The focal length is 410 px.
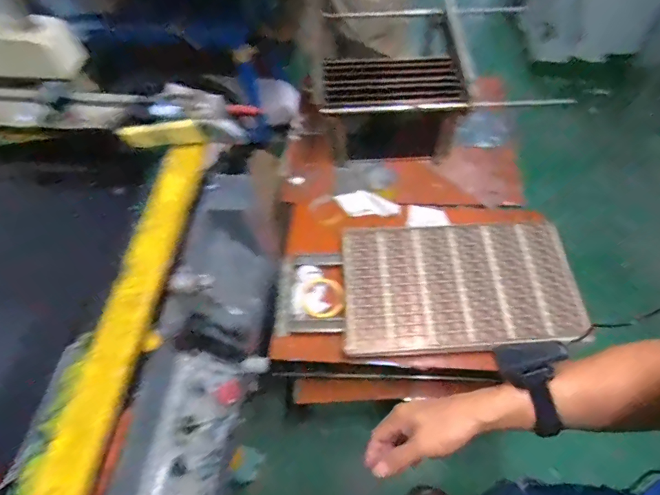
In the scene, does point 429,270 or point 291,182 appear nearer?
point 429,270

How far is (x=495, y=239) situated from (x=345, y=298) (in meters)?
0.392

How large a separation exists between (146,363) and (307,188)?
663 millimetres

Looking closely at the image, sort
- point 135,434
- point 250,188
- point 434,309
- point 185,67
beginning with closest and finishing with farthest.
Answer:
point 135,434 → point 250,188 → point 434,309 → point 185,67

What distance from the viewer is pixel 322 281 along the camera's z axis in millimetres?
972

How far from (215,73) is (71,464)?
1531 mm

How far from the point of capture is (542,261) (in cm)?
93.6

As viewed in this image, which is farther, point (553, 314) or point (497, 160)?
point (497, 160)

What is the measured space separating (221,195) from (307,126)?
52.5 centimetres

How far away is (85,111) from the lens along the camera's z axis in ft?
2.092

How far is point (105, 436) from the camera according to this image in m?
0.435

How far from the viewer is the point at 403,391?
1069 mm

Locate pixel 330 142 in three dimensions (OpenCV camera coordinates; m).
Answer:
(0.007, -0.283, 1.129)

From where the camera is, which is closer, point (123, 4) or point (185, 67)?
point (123, 4)

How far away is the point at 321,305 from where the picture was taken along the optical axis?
0.938 metres

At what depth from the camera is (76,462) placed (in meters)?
0.417

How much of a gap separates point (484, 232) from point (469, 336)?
0.274 meters

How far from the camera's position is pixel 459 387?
101.8 cm

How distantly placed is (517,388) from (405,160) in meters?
0.837

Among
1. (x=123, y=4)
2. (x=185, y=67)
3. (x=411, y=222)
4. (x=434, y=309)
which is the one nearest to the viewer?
(x=434, y=309)

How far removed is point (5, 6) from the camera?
141.7 centimetres

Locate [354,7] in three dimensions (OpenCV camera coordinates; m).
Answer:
(0.087, -0.795, 1.409)

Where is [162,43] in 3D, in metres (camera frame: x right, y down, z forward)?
(-0.593, -0.731, 1.579)
